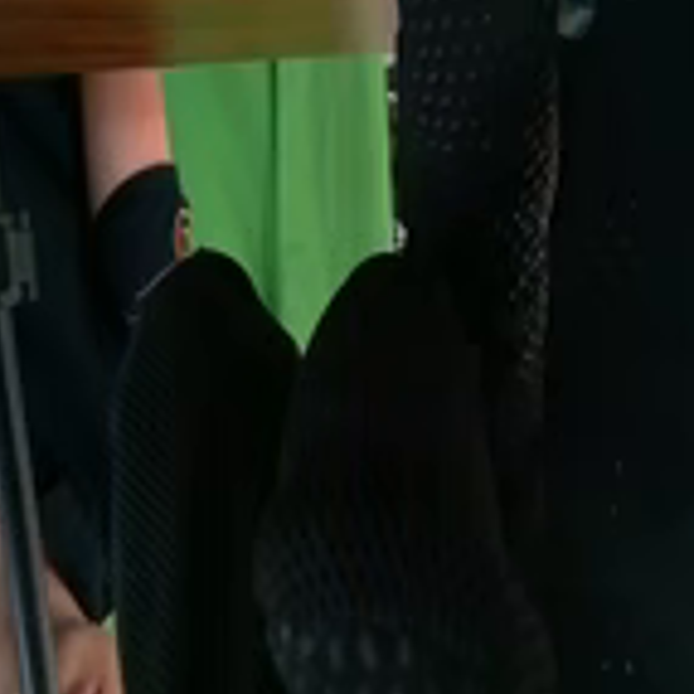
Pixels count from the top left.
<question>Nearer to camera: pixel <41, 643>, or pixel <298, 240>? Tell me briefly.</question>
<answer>Should be pixel <41, 643>.</answer>
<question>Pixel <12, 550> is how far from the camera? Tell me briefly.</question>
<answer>Somewhere near 0.36 metres.</answer>
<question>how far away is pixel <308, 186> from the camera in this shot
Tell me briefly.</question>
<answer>Depth: 1.46 metres.</answer>
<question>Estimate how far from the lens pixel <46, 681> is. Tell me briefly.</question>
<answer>It's roughly 0.36 metres from the lens.</answer>
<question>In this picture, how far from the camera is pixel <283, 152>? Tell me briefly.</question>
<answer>Pixel <283, 152> sits about 1.40 metres away.</answer>
